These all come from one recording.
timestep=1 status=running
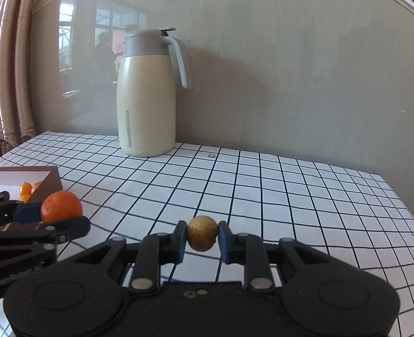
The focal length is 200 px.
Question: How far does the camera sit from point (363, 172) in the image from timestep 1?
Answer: Looks like 43.7 cm.

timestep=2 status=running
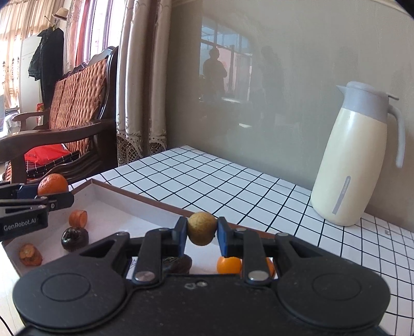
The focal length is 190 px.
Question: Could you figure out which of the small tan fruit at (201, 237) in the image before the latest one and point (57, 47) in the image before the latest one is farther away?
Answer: Farther: point (57, 47) in the image before the latest one

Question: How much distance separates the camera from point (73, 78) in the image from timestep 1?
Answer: Its depth is about 51.5 cm.

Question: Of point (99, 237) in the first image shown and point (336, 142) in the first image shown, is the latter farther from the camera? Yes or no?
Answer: yes

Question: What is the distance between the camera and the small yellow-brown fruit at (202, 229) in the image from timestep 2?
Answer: Close to 12.9 cm.

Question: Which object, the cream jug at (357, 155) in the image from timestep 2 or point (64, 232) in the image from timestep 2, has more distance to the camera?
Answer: The cream jug at (357, 155) in the image from timestep 2 is further away.

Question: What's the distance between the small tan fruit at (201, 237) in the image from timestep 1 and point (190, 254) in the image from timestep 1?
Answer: About 11.0 cm.

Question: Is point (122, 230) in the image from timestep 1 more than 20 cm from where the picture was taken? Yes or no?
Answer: yes

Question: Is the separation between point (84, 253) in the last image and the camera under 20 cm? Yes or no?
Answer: yes

